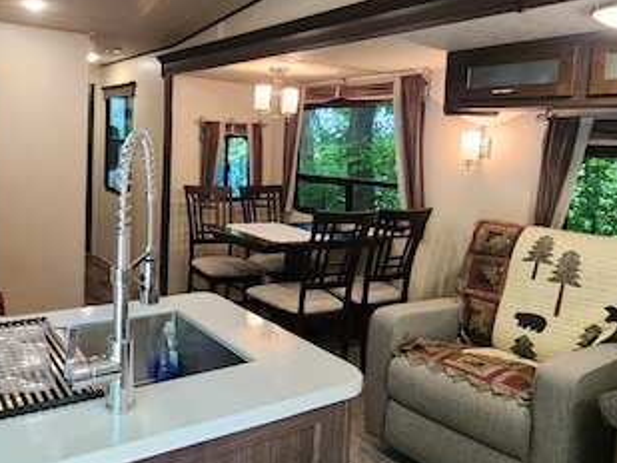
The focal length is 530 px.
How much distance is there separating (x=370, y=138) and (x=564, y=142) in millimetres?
1741

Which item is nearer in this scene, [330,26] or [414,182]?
[330,26]

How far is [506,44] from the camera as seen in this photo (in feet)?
9.52

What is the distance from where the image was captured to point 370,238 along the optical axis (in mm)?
3398

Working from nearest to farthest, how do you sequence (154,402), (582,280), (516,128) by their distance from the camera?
(154,402) < (582,280) < (516,128)

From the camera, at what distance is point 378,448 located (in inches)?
114

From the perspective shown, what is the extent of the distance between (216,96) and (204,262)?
1.73 meters

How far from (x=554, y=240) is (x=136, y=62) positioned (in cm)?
414

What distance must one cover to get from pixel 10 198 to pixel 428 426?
322 cm

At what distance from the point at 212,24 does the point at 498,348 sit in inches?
112

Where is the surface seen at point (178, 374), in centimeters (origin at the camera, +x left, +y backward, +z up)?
(41, -161, -43)

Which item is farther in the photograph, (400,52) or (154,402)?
(400,52)

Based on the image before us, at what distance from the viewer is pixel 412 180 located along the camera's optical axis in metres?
4.08

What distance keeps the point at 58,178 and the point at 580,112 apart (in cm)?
348

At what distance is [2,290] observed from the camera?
149 inches

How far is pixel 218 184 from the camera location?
5.19 m

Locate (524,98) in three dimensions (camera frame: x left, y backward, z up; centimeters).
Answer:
(-101, -284, 67)

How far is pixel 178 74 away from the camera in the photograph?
4.47 metres

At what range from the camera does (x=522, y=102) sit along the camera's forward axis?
2.88 meters

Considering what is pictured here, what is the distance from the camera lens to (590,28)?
2.52 m

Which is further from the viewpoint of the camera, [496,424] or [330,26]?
[330,26]

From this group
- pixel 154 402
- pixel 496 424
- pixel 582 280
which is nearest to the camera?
pixel 154 402

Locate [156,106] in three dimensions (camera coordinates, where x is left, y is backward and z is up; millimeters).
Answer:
(1471, -4840, 1201)
